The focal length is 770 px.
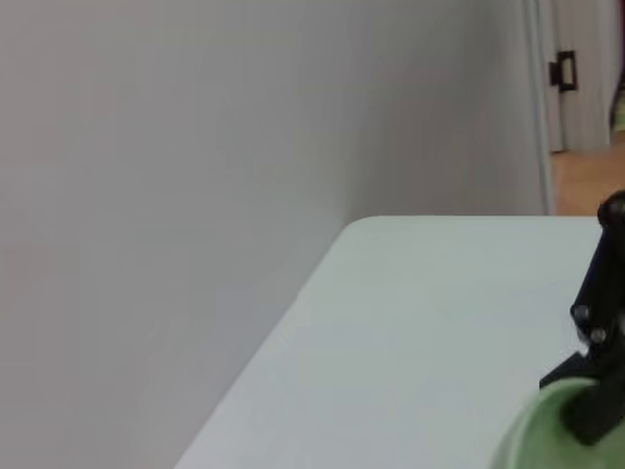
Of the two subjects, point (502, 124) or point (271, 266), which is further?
point (502, 124)

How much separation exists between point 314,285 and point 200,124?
0.21 metres

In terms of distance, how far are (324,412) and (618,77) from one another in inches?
82.73

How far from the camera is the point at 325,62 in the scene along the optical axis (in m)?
0.71

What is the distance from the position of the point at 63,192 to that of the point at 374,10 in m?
0.48

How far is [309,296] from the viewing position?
0.67 m

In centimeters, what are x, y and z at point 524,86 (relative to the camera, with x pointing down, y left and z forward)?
(-27.8, -39.6, 145.4)

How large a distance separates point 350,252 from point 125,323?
0.938ft

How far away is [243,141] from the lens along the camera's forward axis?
0.59 metres

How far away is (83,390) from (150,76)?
198mm

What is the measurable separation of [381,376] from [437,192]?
503 millimetres

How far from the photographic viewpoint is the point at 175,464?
52.7cm

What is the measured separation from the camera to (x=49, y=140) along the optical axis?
1.358ft

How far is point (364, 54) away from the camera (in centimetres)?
78.9

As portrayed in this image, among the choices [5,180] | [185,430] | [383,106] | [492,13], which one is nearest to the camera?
[5,180]

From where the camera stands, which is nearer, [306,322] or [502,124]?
[306,322]

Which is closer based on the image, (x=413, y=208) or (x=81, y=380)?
(x=81, y=380)

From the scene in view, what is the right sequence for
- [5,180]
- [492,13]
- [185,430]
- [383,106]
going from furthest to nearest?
[492,13] > [383,106] > [185,430] > [5,180]

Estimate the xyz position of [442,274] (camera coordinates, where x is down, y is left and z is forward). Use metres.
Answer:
(0.033, -0.109, 0.647)

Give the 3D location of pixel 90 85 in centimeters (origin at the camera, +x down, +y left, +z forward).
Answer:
(-8.6, 12.8, 43.9)

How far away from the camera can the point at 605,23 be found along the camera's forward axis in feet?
6.83

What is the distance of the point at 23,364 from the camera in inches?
15.92

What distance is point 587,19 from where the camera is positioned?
6.625 feet
